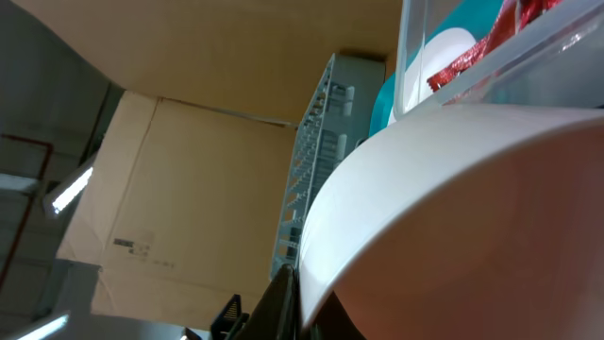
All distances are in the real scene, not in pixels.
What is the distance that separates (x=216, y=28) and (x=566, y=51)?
0.61 m

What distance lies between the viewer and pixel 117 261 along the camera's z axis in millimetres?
1172

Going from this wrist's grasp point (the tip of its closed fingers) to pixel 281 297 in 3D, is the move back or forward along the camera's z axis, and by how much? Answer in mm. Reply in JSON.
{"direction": "back", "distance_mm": 24}

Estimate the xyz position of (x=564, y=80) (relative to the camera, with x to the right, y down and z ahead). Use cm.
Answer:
(10.9, -3.6, 12.5)

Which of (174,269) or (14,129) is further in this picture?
(14,129)

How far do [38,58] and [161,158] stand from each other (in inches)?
109.98

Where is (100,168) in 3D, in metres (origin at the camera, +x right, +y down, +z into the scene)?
(-0.817, 0.000, 1.249)

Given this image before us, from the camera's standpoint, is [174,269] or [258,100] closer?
[258,100]

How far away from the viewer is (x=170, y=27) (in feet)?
2.09

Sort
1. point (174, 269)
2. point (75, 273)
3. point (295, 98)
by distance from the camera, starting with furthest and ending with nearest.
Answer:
point (75, 273) → point (174, 269) → point (295, 98)

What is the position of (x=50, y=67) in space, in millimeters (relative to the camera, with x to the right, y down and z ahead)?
(-2497, -1014, 3042)

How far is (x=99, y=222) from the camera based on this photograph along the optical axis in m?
1.22

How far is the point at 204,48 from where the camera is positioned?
2.322 ft

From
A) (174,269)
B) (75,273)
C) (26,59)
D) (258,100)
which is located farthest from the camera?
(75,273)

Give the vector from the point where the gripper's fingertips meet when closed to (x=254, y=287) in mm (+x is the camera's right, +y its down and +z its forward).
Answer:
(-172, 419, 1073)

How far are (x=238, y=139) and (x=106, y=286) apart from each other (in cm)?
75.8

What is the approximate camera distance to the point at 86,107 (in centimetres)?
341.9

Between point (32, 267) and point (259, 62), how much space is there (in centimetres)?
388.2

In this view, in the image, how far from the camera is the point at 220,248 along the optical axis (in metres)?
1.18

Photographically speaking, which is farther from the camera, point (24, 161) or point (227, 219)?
point (24, 161)

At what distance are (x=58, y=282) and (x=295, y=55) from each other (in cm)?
387.4

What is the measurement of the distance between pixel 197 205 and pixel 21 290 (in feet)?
11.02

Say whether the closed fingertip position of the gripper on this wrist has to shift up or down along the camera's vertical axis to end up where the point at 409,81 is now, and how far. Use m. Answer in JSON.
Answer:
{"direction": "up", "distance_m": 0.097}

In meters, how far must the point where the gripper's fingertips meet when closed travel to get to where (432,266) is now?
0.08

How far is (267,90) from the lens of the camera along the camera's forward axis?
889 mm

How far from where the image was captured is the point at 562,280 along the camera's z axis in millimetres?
123

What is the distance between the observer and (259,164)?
1238 mm
